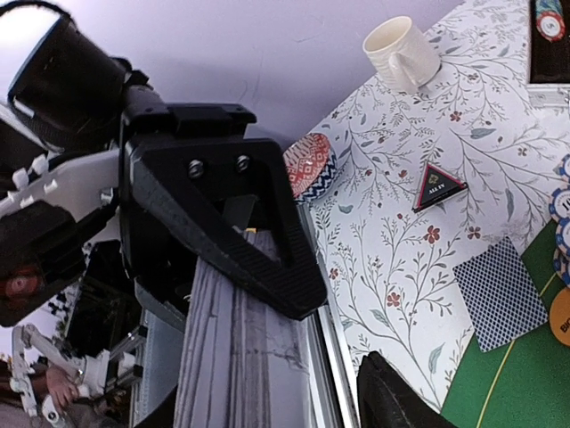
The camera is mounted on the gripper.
State how much farther from the camera the surface at column 505, row 242 is than the surface at column 264, row 316. A rough figure will do. Write numbers in words.
Answer:
Five inches
What depth would a depth sensor at the camera report for the surface at column 222, row 289? A rough figure will do. Write numbers in words.
Answer:
Four inches
Say the depth of the surface at column 88, row 59. A rough figure will do. Write numbers in words.
Answer:
Five inches
Looking at this photo, what's the depth of the surface at column 164, row 144? A rough figure will do. Write numbers in words.
Answer:
Four inches
the depth at the surface at column 266, row 50? A rough figure will do. Write numbers in words.
Answer:
Twenty-one inches
